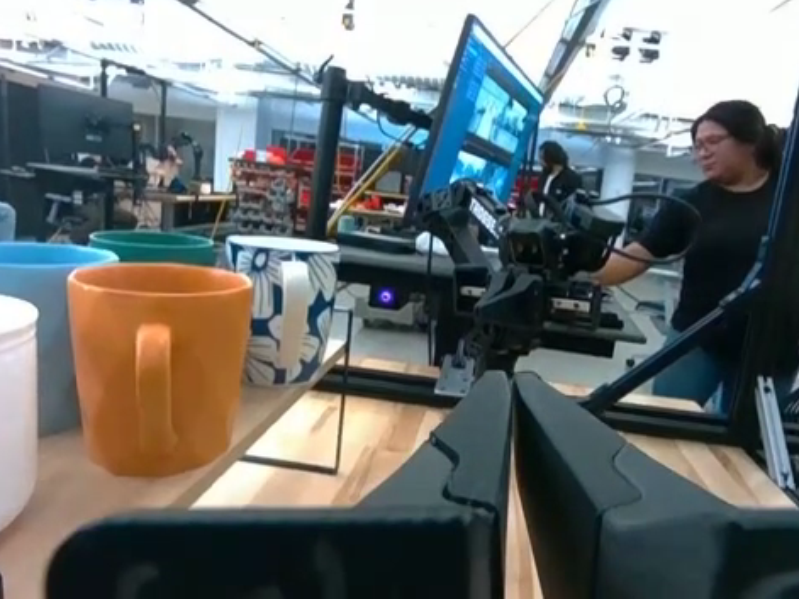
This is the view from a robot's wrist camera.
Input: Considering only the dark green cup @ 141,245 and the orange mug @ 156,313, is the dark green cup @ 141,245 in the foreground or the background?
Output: the background
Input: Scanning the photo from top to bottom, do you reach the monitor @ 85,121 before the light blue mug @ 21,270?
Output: yes
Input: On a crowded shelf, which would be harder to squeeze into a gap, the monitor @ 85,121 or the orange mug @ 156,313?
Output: the monitor
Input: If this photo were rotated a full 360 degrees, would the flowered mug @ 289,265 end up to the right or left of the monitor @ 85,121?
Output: right
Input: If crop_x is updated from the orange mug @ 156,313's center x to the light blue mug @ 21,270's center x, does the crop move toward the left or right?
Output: left
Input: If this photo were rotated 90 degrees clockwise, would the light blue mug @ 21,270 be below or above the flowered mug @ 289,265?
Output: above
